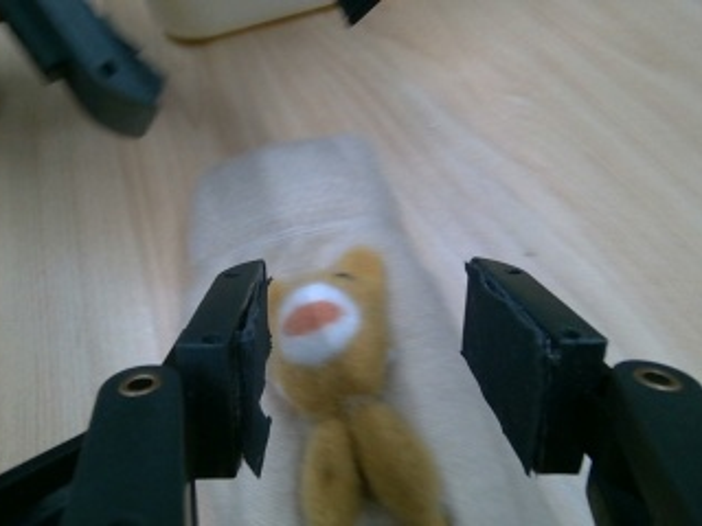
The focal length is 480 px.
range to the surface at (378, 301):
13.5 cm.
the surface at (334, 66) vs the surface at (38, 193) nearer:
The surface at (38, 193).
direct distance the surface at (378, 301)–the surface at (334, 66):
17.3 cm.
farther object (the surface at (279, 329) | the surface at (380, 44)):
The surface at (380, 44).
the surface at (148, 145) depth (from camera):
23.5 cm.
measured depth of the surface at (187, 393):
6.9 cm.
